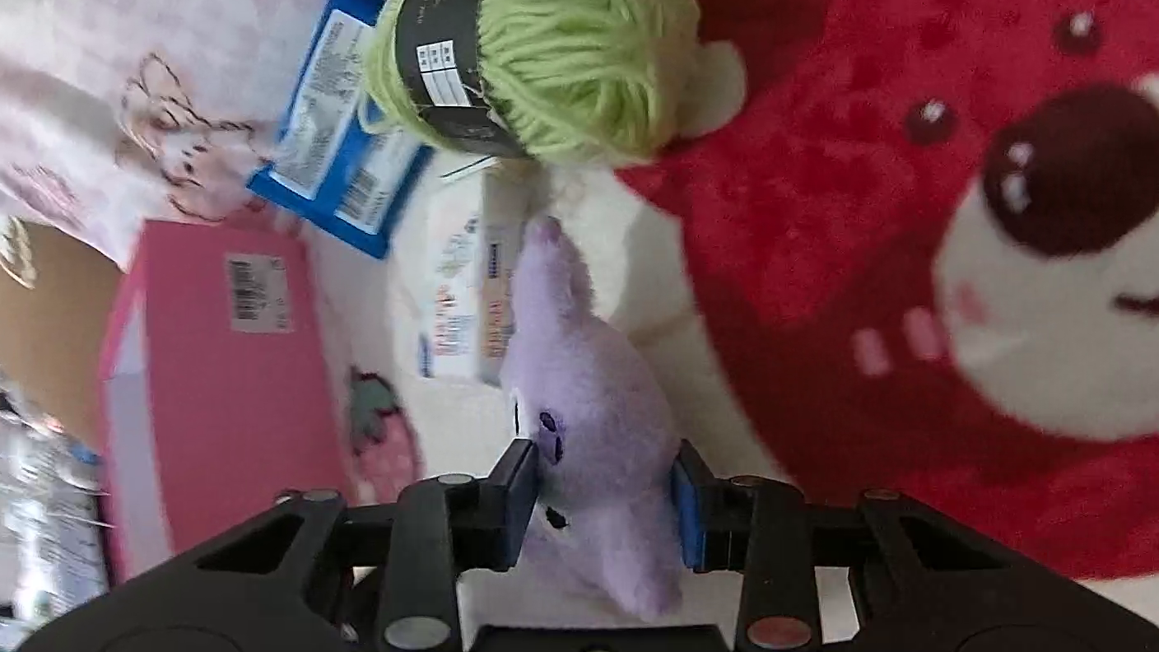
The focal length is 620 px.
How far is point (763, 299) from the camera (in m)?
0.16
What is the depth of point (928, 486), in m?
0.13
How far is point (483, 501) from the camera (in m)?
0.10
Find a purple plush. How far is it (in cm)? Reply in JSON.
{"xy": [584, 395], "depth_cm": 12.8}
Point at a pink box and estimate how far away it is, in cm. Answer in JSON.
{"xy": [219, 410], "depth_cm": 27.3}
